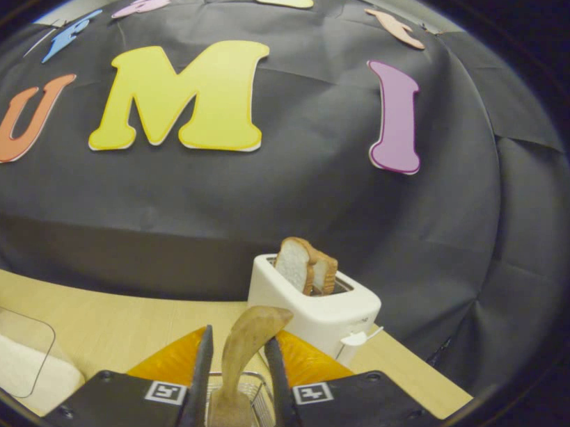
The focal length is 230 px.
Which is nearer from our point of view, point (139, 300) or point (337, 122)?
point (139, 300)

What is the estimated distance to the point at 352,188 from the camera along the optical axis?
0.441 metres

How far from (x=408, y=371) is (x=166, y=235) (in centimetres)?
50.8

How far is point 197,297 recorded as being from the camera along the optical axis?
1.342 feet

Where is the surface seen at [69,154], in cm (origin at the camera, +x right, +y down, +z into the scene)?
(-43.7, -17.3, 31.0)

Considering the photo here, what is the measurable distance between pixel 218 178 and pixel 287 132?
15.8cm

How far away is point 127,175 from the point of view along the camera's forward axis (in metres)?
0.351

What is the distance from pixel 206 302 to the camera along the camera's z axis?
404 mm

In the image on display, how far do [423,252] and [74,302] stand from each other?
780mm

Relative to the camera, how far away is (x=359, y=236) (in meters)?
0.466

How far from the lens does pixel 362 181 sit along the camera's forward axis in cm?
44.3

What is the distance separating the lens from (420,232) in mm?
485

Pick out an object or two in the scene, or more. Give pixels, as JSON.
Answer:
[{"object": "chopstick holder", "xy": [240, 409]}, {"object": "toaster", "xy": [313, 311]}]

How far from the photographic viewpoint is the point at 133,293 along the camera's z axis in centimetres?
37.1

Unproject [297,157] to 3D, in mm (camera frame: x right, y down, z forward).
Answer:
(26, -116, 409)

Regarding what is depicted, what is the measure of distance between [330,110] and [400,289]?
484 millimetres
